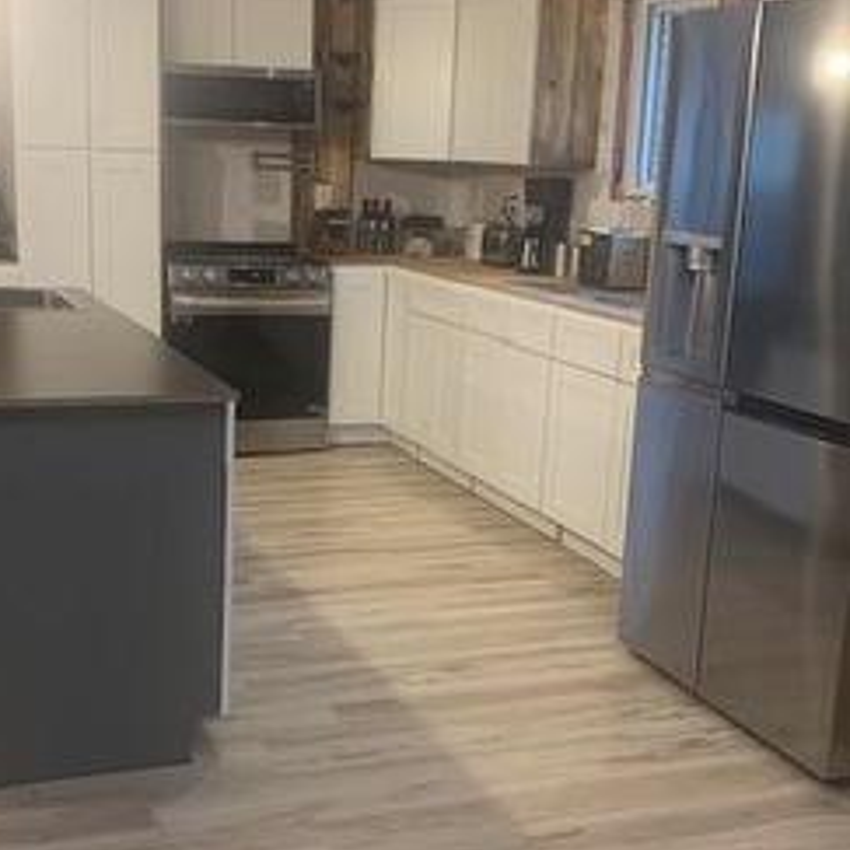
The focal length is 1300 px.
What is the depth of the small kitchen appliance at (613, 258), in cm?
506.2
